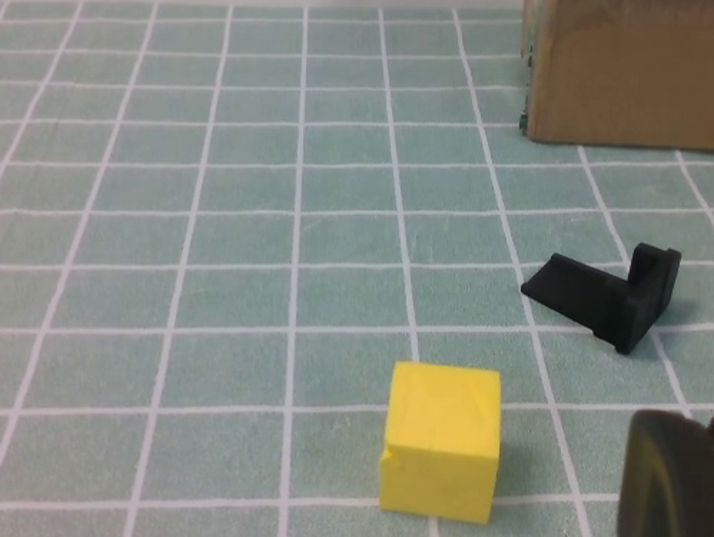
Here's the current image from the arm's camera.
- Is the distance from the camera to the yellow block near 442,440 smaller than the distance from the camera to the point at 648,506? Return a boolean.
- false
- need distance the point at 362,258 to the yellow block near 442,440
- 5.4in
- I want to know how far the point at 514,196 is from the point at 306,80.
- 6.1in
- How far is the point at 306,80 from where the picture was taken?
- 19.9in
- Depth check: is the point at 135,73 in front of the point at 95,531 from the camera's point of view? Return a boolean.
- false
- What's the camera's distance to the point at 362,258?
- 14.9in
- Estimate how far from the lens the point at 514,196 is.
- 16.3in
- So how far is the point at 95,531 from the point at 648,506?
- 8.4in
